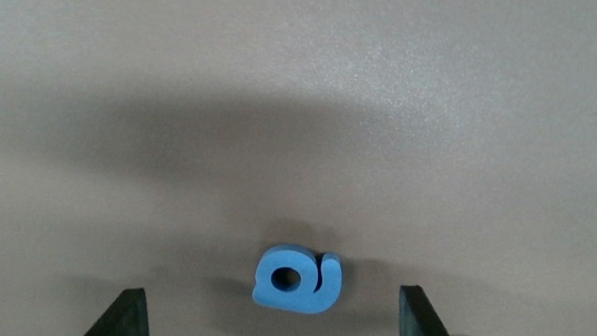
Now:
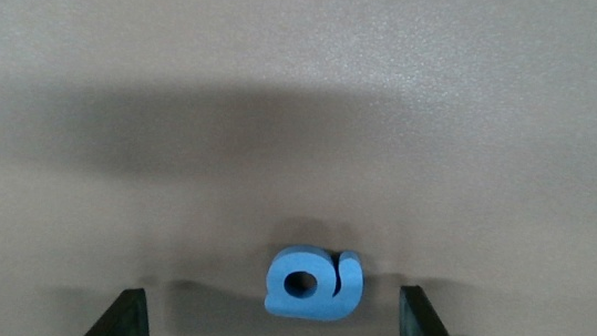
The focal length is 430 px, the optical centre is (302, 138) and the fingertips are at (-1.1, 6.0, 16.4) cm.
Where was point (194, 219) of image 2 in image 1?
[195, 215]
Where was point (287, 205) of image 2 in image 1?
[279, 208]
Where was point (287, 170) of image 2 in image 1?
[281, 176]
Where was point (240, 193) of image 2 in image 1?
[238, 194]
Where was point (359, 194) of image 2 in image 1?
[344, 202]
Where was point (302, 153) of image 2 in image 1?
[296, 162]
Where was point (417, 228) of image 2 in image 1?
[393, 237]
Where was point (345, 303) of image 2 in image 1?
[324, 298]
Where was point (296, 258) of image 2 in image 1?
[283, 255]
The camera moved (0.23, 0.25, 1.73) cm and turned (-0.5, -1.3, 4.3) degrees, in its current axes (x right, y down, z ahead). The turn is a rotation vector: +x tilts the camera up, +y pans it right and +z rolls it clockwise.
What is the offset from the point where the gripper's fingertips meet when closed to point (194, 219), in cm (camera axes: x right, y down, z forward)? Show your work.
In image 1: (195, 215)
Lens distortion: small
Corrected for the turn = (195, 215) rotated by (0.5, 1.3, -4.3) degrees = (211, 218)
Parallax in x = 211 - 194 = 17 px
Pixels from centre = 211 - 302 = -91 px
Depth = (focal length * move right - pixels from centre * move ahead) / parallax = (430 * 0.23 - (-91) * 1.73) / 17 = (98.9 - (-157.43)) / 17 = 256.33 / 17 = 15.1 cm
Right of the camera = (x - centre x) * depth / focal length = (194 - 302) * 15.1 / 430 = -3.8 cm
Down from the camera = (y - centre y) * depth / focal length = (219 - 138) * 15.1 / 430 = 2.8 cm
Offset = (right, down, depth) - fingertips = (-3.8, 2.8, 15.1) - (-1.1, 6.0, 16.4) = (-2.7, -3.2, -1.3) cm
Is that point where the fingertips would close? no
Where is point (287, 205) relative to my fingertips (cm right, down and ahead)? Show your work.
In image 1: (279, 208)
Lens distortion: small
Corrected for the turn = (279, 208) rotated by (0.5, 1.3, -4.3) degrees = (294, 205)
Parallax in x = 294 - 287 = 7 px, too small to triangulate
Depth: about 14.8 cm
Right of the camera = (x - centre x) * depth / focal length = (287 - 302) * 14.8 / 430 = -0.5 cm
Down from the camera = (y - centre y) * depth / focal length = (205 - 138) * 14.8 / 430 = 2.3 cm
Offset = (right, down, depth) - fingertips = (-0.5, 2.3, 14.8) - (-1.1, 6.0, 16.4) = (0.6, -3.7, -1.6) cm
Is that point where the fingertips would close? no
